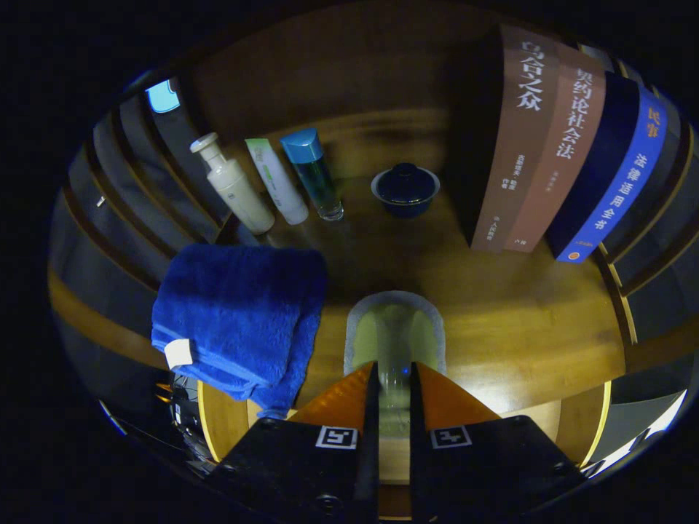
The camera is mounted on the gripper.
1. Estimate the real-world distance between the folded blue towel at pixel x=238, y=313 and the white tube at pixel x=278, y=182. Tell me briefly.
Roughly 16.8 cm in a straight line.
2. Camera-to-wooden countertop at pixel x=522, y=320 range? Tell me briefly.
17.5 cm.
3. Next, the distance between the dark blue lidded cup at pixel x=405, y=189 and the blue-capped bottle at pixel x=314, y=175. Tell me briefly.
Close to 9.9 cm.
